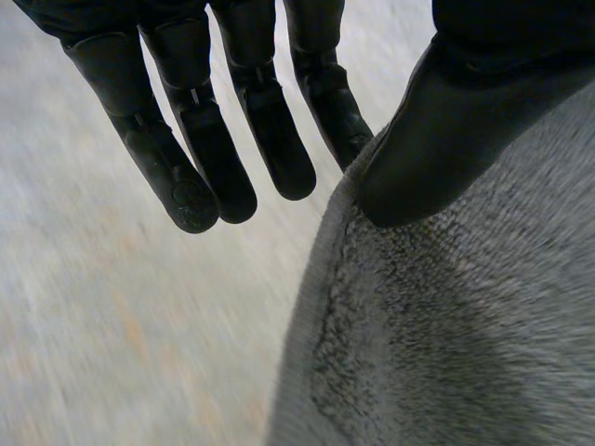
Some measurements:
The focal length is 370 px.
### Q: distance between pixel <26, 246> and pixel <86, 136>? (in cm) Return JSON.
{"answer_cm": 22.8}

### Depth of pixel <14, 379> from the viewer? (in cm) Return JSON.
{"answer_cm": 49.4}

### How far back from the lens is pixel <131, 175>? (in cm) Return JSON.
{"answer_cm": 64.3}

### Report the depth value at pixel <33, 287>. (in cm) Return JSON.
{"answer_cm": 55.1}

### Given pixel <254, 378> and pixel <253, 254>, return the one closer to the camera. Return JSON.
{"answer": "pixel <254, 378>"}

